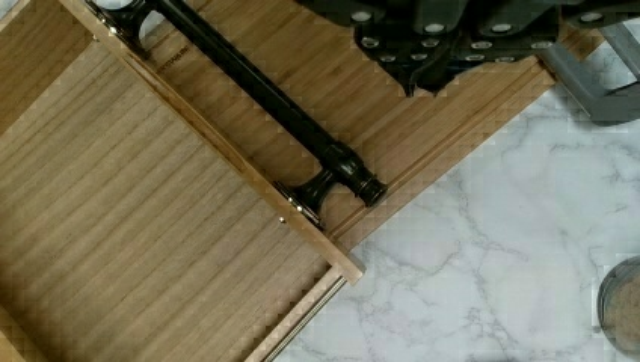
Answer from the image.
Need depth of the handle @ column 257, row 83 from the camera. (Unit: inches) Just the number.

15.3

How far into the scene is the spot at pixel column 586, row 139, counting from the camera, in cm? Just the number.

43.3

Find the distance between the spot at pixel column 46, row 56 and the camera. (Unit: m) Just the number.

0.439

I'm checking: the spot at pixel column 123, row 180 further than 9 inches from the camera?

yes

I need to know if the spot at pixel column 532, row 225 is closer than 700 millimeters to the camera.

yes

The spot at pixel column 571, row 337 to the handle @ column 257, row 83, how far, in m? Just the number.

0.355

